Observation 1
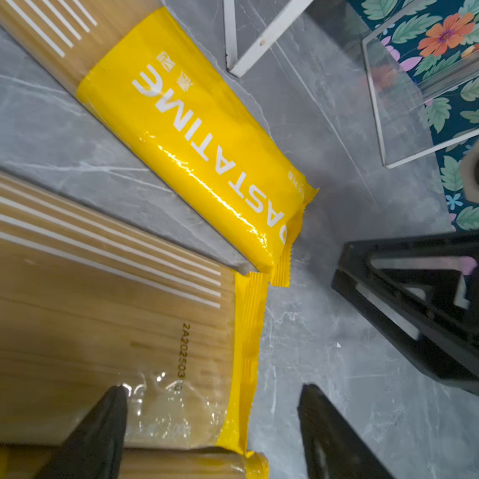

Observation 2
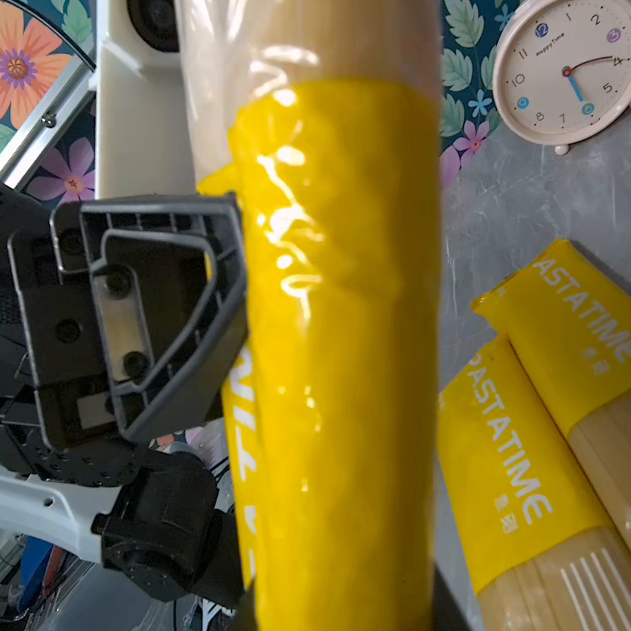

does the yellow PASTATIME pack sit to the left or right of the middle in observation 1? left
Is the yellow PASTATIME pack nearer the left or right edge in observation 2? right
